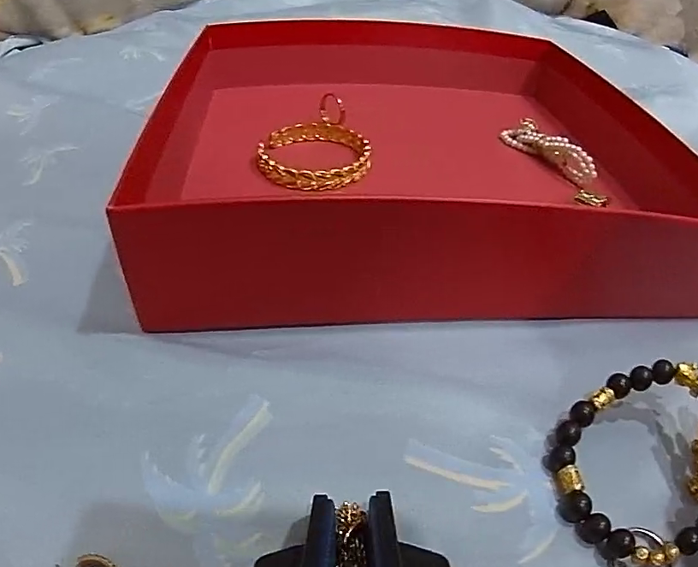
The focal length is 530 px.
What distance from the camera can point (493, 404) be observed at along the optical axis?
152 mm

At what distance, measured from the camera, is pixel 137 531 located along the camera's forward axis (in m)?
0.114

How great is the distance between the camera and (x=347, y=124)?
0.298 metres

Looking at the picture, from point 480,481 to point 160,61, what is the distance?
1.239 ft

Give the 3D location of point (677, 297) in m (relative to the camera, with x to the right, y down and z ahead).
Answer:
(0.130, 0.000, 0.181)

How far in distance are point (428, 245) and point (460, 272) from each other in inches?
0.63

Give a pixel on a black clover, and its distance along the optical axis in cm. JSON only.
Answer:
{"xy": [352, 554], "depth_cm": 10.8}

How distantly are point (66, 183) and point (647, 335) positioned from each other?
0.282m

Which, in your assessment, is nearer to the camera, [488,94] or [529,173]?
[529,173]

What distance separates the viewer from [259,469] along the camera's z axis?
13.1 centimetres

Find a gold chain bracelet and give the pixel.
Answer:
[314, 156]

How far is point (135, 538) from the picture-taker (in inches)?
4.46

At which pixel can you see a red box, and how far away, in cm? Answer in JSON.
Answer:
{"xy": [436, 272], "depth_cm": 16.2}

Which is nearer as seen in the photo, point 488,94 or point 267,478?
point 267,478

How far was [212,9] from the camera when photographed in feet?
1.572

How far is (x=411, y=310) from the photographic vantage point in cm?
17.2

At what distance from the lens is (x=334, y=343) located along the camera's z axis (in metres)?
0.167

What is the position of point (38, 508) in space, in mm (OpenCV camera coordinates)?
(-85, 58, 116)

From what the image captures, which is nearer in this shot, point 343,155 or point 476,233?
point 476,233

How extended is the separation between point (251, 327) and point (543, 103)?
0.295 metres
